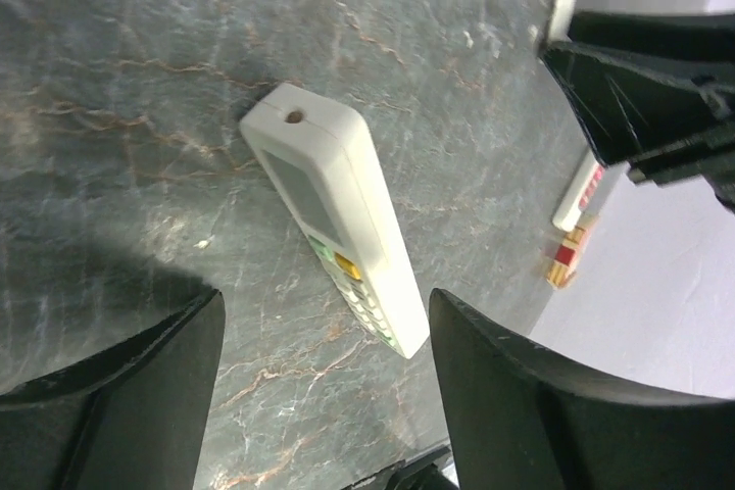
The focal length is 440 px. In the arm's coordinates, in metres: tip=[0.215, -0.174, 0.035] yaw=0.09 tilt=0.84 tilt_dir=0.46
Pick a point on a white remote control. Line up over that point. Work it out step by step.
White remote control: pixel (306, 135)
Where the gripper would land: (270, 266)
Offset right in the picture ≈ -0.005 m, ignoring height (the point only appears right of the landing spot because of the viewpoint)
Offset up in the picture ≈ 0.060 m
Picture right, in the arm's axes = (cos(yaw), sin(yaw)) = (cos(0.09), sin(0.09)) = (0.996, 0.090)
Picture up, in the arm's axes = (-sin(yaw), cos(yaw)) = (-0.090, 0.996)
Move = offset right × picture right + offset up × picture up = -0.005 × (0.996, 0.090) + 0.060 × (-0.090, 0.996) = (-0.010, 0.059) m
Goal = tip + move = (0.215, -0.174) + (-0.010, 0.059) = (0.205, -0.115) m
Length of the move = √((-0.010)² + 0.059²) = 0.060 m
Lined up already (within 0.02 m)? 0.060 ≥ 0.02, so no
